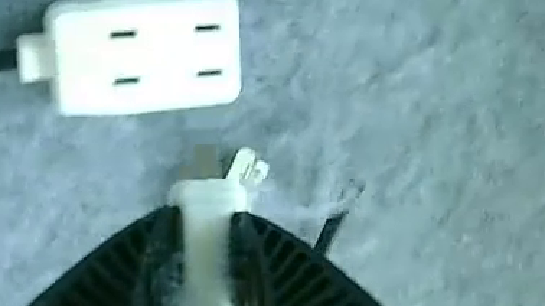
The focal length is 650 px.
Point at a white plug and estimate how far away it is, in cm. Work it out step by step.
Position in the image: (129, 54)
Opposite edges: (17, 58), (239, 48)
Apparent span = √((239 - 17)² + (58 - 48)²) = 222 px
True span ≈ 5.7 cm
Distance = focal length · true span / apparent span = 650 · 5.7 / 222 = 16.7 cm
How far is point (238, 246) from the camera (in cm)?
12.2
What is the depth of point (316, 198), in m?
0.224
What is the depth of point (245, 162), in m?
0.209
